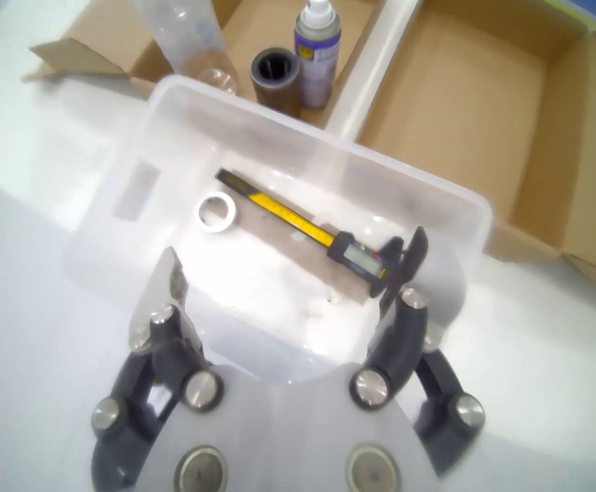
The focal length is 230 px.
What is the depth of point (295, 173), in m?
0.267
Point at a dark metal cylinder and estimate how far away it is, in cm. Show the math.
Position in the image: (276, 67)
Edge pixels: (253, 83), (298, 82)
Size in the image = sqrt((298 - 253)^2 + (83 - 82)^2) = 45 px
Real size: about 4.5 cm
Distance from the camera = focal length * real size / size in the image = 230 * 4.5 / 45 = 23.0 cm
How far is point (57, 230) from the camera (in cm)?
28.9
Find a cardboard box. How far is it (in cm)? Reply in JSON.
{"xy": [485, 99], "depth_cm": 27.3}
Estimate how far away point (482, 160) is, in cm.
26.3
